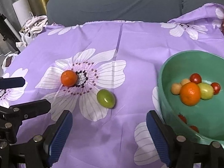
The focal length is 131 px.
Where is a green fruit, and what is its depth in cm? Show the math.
Pixel: (106, 98)
Opposite edges: (96, 94), (116, 104)
Span in pixels = √((116 - 96)² + (104 - 94)²) = 22 px
Real span ≈ 4.3 cm
Distance from the camera = focal length · real span / span in pixels = 131 · 4.3 / 22 = 25.6 cm
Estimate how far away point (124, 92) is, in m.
0.269
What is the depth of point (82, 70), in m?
0.329
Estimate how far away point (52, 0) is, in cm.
63.2
